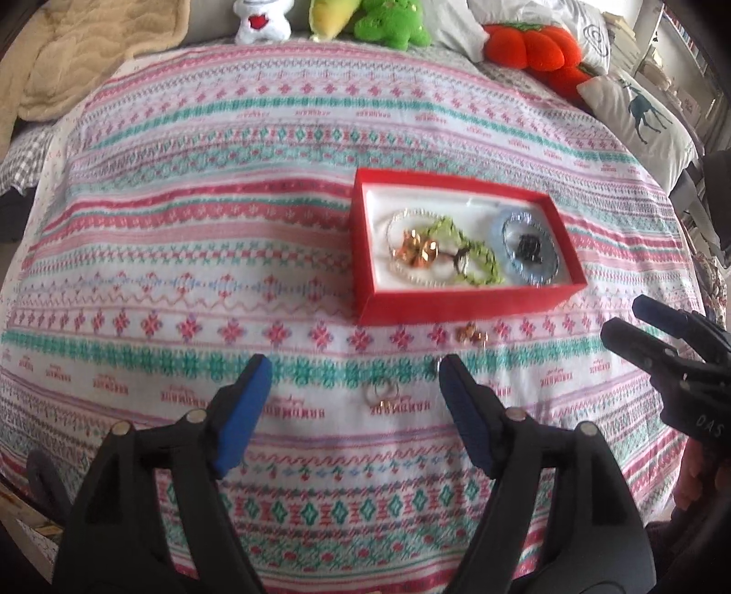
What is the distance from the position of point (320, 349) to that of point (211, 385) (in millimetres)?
72

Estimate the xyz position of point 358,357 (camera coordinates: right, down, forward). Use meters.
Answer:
(0.003, 0.045, 0.180)

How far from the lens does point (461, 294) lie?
15.2 centimetres

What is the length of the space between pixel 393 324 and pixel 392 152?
0.536 ft

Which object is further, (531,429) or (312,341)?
(312,341)

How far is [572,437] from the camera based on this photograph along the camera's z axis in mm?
56

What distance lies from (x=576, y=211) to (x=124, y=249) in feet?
1.60

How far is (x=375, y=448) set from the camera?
0.15m

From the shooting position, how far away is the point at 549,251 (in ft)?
0.62

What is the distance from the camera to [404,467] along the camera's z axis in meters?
0.15

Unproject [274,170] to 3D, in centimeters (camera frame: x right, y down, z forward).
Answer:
(-6.8, -10.0, 21.8)

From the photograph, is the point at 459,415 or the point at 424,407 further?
the point at 424,407

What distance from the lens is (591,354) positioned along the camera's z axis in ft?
0.64

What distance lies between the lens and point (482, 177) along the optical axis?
0.25 meters

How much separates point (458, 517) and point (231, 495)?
5.78 inches

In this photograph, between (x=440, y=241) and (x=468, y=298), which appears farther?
(x=440, y=241)

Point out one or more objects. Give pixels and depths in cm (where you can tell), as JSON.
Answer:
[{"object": "red box", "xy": [465, 303], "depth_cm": 16.5}, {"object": "small gold ring", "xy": [382, 395]}, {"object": "gold earring", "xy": [471, 333], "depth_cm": 19.7}, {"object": "striped blanket", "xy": [182, 255], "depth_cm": 17.7}, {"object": "silver ring", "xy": [438, 364]}]

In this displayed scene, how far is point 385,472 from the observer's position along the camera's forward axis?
14.7 cm
